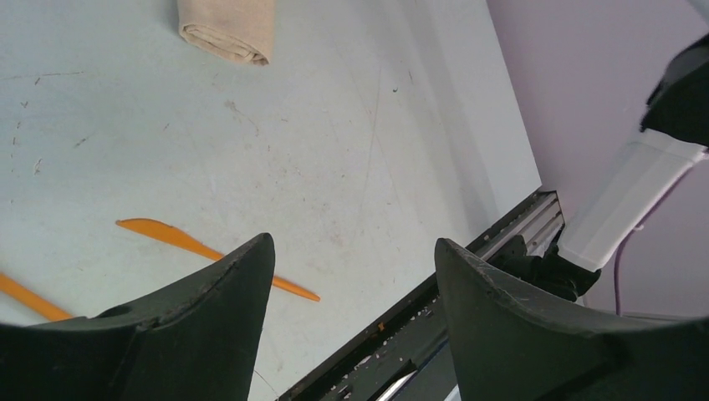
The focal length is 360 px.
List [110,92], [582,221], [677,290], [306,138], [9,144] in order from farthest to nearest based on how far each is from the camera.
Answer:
[677,290] > [582,221] > [306,138] > [110,92] > [9,144]

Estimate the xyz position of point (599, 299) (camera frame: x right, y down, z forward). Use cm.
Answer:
(54.7, 21.9, 80.0)

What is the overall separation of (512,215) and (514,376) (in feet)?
2.089

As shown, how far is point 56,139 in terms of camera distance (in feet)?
0.821

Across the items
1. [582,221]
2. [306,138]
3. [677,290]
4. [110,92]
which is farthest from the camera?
[677,290]

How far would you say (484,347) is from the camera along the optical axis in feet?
0.304

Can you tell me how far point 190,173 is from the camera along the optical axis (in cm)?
30.5

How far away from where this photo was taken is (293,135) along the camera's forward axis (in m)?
0.377

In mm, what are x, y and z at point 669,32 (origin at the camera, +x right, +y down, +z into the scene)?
(511, -278, 582)

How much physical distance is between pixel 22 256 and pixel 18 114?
0.315 feet

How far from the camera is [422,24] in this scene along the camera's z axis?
0.561 m

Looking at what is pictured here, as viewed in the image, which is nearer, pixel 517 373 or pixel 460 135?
pixel 517 373

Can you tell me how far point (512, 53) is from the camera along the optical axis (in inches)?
29.48

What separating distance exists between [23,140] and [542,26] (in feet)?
2.642

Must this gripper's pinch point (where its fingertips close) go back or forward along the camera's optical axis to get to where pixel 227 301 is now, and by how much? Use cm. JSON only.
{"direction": "back", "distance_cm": 5.0}

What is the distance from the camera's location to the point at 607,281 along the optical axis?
775mm

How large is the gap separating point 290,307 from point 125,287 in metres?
0.141

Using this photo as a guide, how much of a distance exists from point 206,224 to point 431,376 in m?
0.333

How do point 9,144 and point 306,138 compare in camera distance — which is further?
point 306,138

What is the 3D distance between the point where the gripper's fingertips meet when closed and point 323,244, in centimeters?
23.7

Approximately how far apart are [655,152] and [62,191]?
0.500 meters

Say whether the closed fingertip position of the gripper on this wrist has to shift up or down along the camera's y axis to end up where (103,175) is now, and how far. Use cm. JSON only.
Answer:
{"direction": "up", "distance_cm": 3.8}

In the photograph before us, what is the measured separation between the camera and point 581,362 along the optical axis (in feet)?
0.177

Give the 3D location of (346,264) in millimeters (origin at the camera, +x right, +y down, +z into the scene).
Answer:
(-11, 69, 398)

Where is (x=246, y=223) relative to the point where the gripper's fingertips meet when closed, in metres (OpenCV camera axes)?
(-0.100, 0.002, 0.181)

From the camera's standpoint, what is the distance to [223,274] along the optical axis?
0.101 meters

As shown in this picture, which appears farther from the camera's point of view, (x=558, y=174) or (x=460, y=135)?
(x=558, y=174)
